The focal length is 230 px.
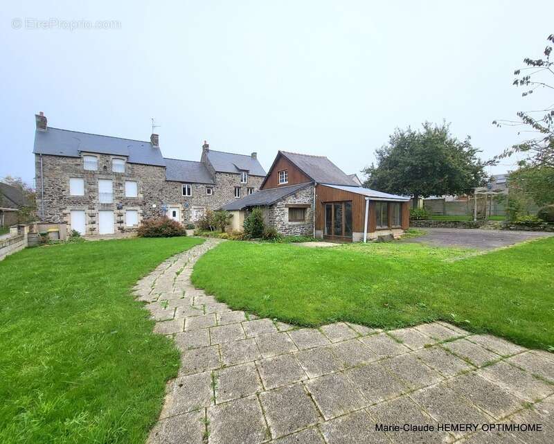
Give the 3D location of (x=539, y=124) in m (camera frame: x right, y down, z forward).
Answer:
(5.94, -2.21, 5.23)

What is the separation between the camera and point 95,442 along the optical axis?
141cm

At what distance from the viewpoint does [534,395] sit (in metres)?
1.84

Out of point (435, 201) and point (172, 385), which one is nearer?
point (172, 385)

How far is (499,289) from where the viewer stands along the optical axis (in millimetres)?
4145

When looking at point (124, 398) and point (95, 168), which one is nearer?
point (124, 398)

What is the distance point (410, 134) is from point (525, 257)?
1781 centimetres

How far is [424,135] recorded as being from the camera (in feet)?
66.4

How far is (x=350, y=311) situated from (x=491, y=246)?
962cm

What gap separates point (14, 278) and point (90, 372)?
17.2 ft

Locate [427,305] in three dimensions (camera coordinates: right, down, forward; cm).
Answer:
(233, 129, 358)

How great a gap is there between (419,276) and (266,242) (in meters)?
8.22

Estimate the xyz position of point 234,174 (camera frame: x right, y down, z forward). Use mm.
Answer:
(-4714, -5289, 25562)

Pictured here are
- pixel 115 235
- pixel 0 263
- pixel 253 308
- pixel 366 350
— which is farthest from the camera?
pixel 115 235

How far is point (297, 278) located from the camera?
4887 mm

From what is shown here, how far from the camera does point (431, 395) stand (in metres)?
1.87

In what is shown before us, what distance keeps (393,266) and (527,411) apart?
4.28m

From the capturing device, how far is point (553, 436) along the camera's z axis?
1.48 metres

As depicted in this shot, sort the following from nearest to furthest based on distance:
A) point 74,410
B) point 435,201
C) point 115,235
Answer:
1. point 74,410
2. point 115,235
3. point 435,201

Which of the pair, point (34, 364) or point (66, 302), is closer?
point (34, 364)

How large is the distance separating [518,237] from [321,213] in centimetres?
969

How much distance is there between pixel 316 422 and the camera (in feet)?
5.30

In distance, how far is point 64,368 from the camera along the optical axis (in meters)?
2.12
